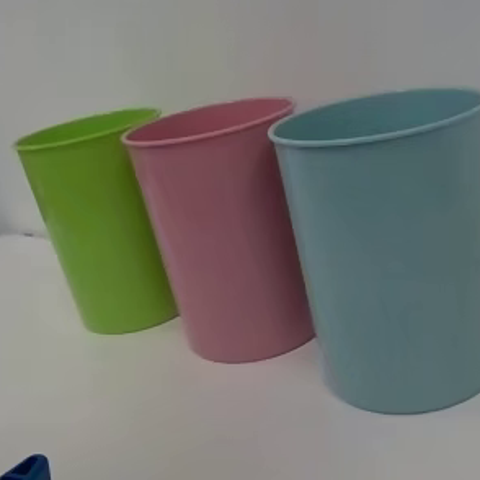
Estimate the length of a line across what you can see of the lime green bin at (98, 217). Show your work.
Physical span ~ 25.9 cm
Edge pixels: (86, 117), (104, 333)
Span in pixels = sqrt((104 - 86)**2 + (333 - 117)**2) = 217 px
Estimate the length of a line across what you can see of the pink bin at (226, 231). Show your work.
Physical span ~ 26.8 cm
Edge pixels: (204, 106), (261, 360)
Span in pixels = sqrt((261 - 204)**2 + (360 - 106)**2) = 260 px
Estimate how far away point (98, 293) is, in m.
0.714
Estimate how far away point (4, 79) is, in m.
0.980
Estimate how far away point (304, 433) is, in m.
0.509
